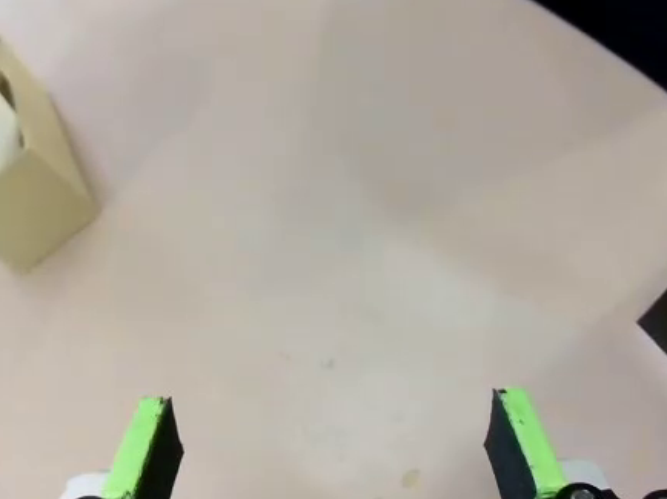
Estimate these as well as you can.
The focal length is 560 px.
<question>Guess how far the point at (29, 312) is from the lens. I need it in inches. Answer in a sentence.</question>
<answer>That's 14.7 inches.</answer>
<question>Give me the range from the camera to the point at (529, 48). I need it in inches. Answer in a sentence.</question>
<answer>The point at (529, 48) sits about 15.3 inches away.</answer>
<question>Not the pixel distance, the real one: how far is the point at (29, 312) from the point at (529, 48)? I need it in inches. Tell me briefly.</question>
<answer>Roughly 16.7 inches.</answer>
<question>The point at (91, 449) to the point at (46, 165), how far? I need it in inches. Tell me briefly.</question>
<answer>Just about 7.5 inches.</answer>
